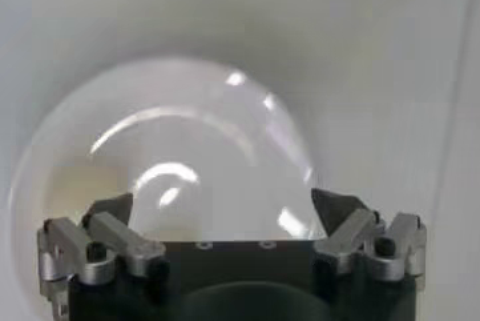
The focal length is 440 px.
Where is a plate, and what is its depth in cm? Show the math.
Pixel: (170, 132)
Edges: (9, 220), (295, 126)
Size in the image = √((295 - 9)² + (220 - 126)²) = 301 px
Physical size ≈ 29.3 cm
Depth = focal length × physical size / size in the image = 440 × 29.3 / 301 = 42.8 cm
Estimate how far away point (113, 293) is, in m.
0.141
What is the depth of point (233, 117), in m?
0.461
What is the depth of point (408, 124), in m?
0.521
